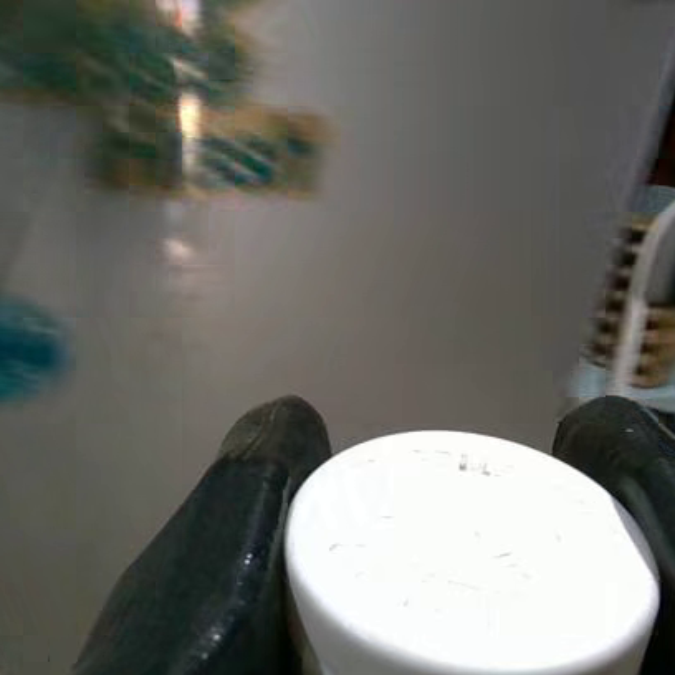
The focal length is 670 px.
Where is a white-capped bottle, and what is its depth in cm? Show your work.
Location: (469, 578)
Edges: (295, 612), (657, 612)
Span in the image = 657 - 295 = 362 px
True span ≈ 3.3 cm
Distance from the camera = focal length · true span / span in the image = 670 · 3.3 / 362 = 6.1 cm
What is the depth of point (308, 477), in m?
0.08
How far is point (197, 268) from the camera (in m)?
0.33
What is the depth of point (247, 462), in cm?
7.7
